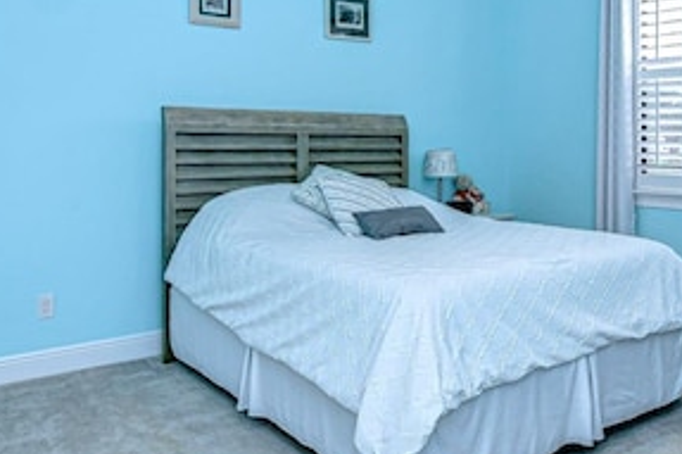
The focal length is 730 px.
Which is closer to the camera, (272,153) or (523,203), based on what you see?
(272,153)

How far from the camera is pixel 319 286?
2.51 metres

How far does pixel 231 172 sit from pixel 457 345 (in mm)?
2102

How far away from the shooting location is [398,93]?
4592mm

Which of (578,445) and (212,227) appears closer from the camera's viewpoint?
(578,445)

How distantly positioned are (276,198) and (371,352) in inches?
62.1

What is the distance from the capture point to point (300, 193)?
12.0ft

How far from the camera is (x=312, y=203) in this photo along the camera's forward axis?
3.57 meters

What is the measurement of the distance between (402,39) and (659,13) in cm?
160

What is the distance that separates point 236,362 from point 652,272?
1703 mm

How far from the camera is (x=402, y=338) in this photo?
2.11 metres

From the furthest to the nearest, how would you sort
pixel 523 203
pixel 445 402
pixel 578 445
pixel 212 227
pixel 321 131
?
pixel 523 203 → pixel 321 131 → pixel 212 227 → pixel 578 445 → pixel 445 402

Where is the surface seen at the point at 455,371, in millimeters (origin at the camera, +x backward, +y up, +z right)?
(-2103, -400, 332)

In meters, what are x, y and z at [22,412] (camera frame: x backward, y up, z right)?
(-3.27, -0.71, -1.25)

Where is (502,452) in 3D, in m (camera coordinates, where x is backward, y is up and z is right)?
(-2.34, -0.69, 0.52)

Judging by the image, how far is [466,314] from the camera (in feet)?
7.16

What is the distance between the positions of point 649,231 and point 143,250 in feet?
9.29

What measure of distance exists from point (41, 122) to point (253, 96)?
41.8 inches

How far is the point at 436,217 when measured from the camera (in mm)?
3649

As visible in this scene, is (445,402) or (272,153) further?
(272,153)

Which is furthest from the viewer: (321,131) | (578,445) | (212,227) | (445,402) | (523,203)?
(523,203)

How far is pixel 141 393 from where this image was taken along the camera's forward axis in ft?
11.3

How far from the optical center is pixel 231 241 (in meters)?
3.22
